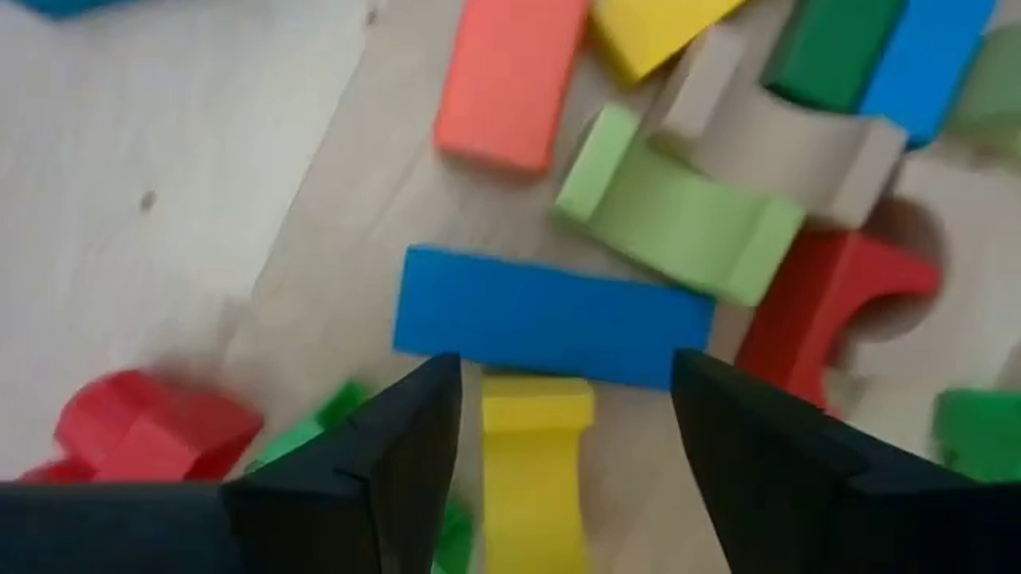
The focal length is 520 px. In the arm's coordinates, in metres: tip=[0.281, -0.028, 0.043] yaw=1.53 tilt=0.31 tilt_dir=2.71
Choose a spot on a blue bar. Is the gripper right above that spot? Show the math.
Blue bar: at (530, 318)
Spot straight below the gripper: (535, 351)
Gap right in the picture ≈ -0.001 m
Gap up in the picture ≈ 0.010 m
Picture right, in the arm's axes = (cos(yaw), sin(yaw)) = (cos(1.53), sin(1.53)) = (0.041, 0.999)
Picture up, in the arm's axes = (-sin(yaw), cos(yaw)) = (-0.999, 0.041)
Move = gap right * picture right + gap up * picture up = -0.001 * (0.041, 0.999) + 0.010 * (-0.999, 0.041) = (-0.010, -0.001) m
Goal = tip + move = (0.281, -0.028) + (-0.010, -0.001) = (0.271, -0.029) m
Distance to move = sqrt((-0.010)^2 + (-0.001)^2) = 0.010 m
Lined up (within 0.02 m)? 0.010 < 0.02, so yes
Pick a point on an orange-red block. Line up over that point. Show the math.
Orange-red block: at (519, 34)
Spot straight below the gripper: (535, 351)
Gap right in the picture ≈ -0.006 m
Gap up in the picture ≈ 0.081 m
Picture right, in the arm's axes = (cos(yaw), sin(yaw)) = (cos(1.53), sin(1.53)) = (0.041, 0.999)
Picture up, in the arm's axes = (-sin(yaw), cos(yaw)) = (-0.999, 0.041)
Move = gap right * picture right + gap up * picture up = -0.006 * (0.041, 0.999) + 0.081 * (-0.999, 0.041) = (-0.081, -0.003) m
Goal = tip + move = (0.281, -0.028) + (-0.081, -0.003) = (0.200, -0.031) m
Distance to move = sqrt((-0.081)^2 + (-0.003)^2) = 0.081 m
Lined up already (within 0.02 m)? 0.081 >= 0.02, so no
